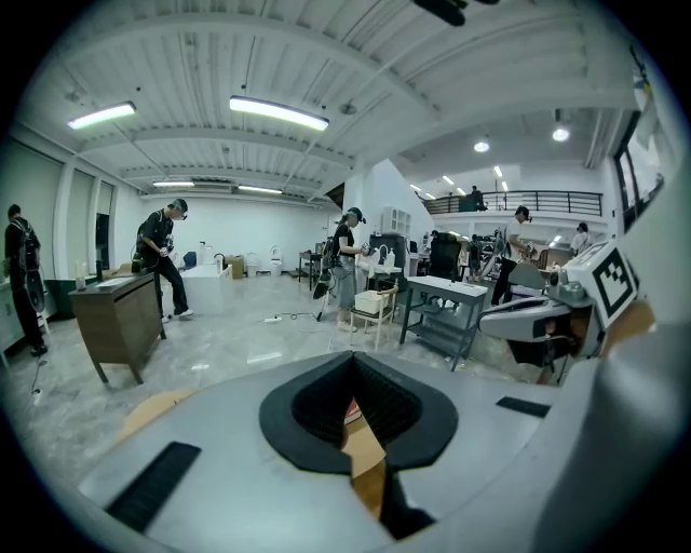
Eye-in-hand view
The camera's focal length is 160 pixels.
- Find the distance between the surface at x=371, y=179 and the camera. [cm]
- 275.3 cm.
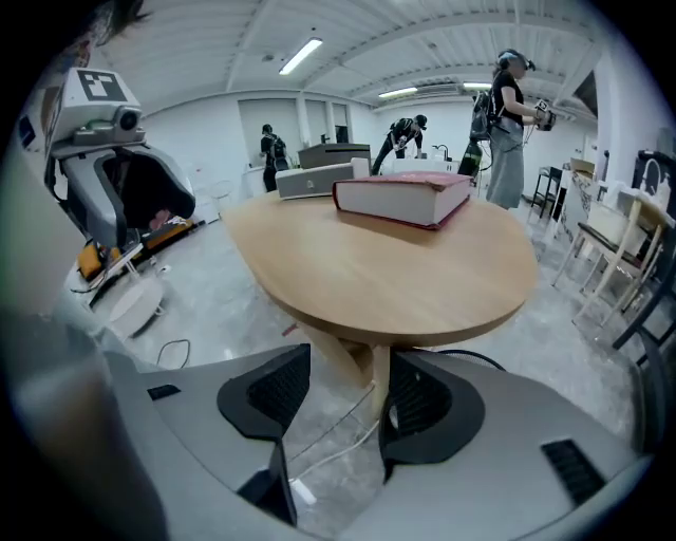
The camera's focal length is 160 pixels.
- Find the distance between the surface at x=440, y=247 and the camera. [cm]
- 13.7 cm.
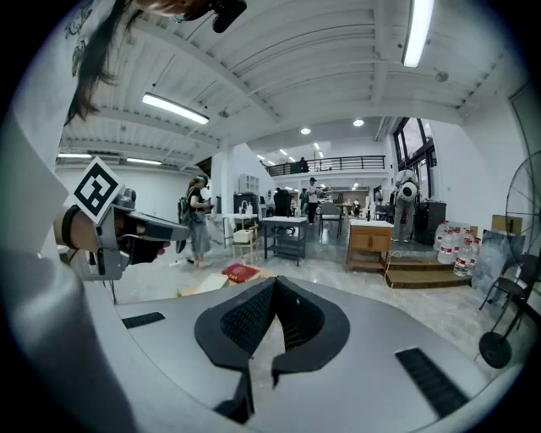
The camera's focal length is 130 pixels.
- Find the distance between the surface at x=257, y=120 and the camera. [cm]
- 237.4 cm.
